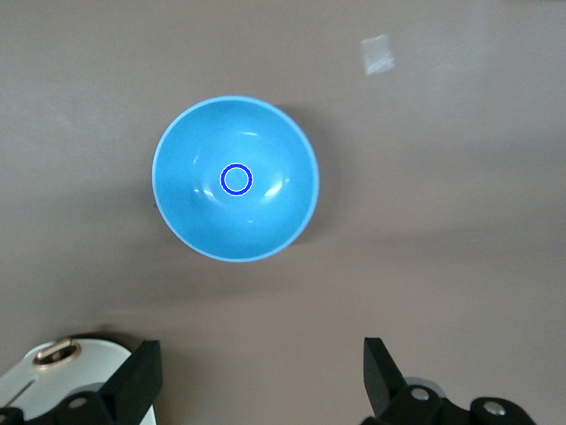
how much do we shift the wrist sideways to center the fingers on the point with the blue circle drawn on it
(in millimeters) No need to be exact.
left: 36 millimetres
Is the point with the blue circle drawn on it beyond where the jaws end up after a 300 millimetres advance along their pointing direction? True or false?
false
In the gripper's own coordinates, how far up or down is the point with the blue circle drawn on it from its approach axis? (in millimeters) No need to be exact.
up: 83 millimetres
